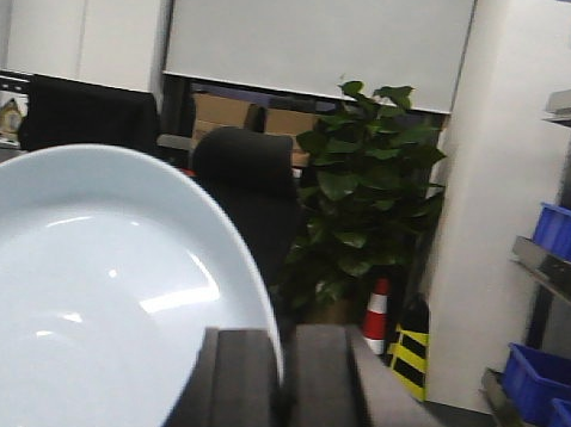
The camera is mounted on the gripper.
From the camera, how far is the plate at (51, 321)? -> That's 0.20 m.
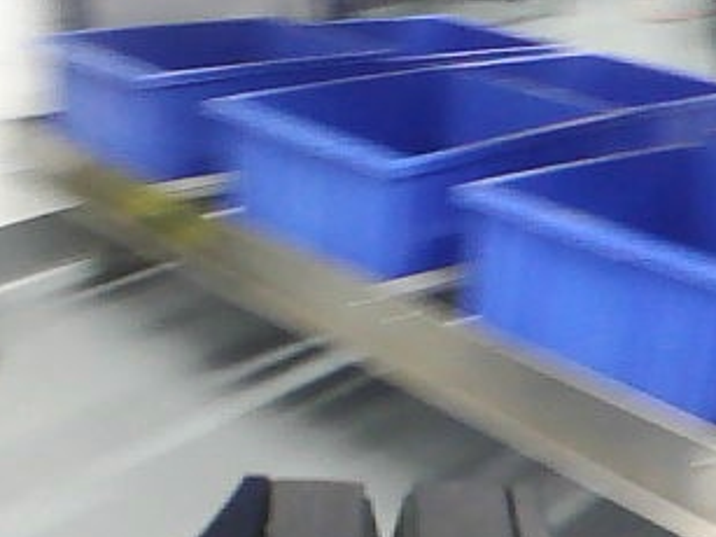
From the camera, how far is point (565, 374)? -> That's 1.23 m.
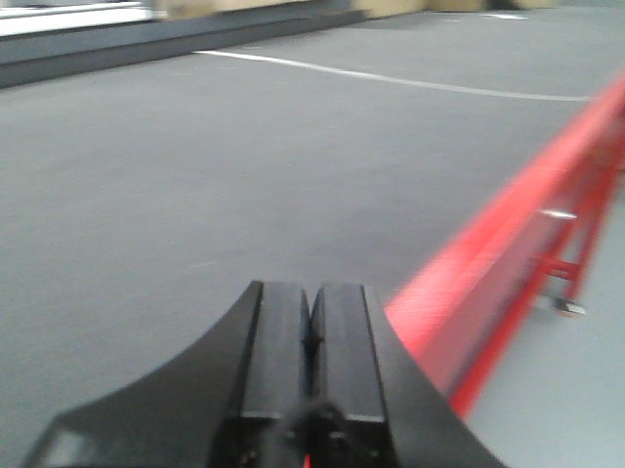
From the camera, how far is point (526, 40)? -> That's 1.30 m.
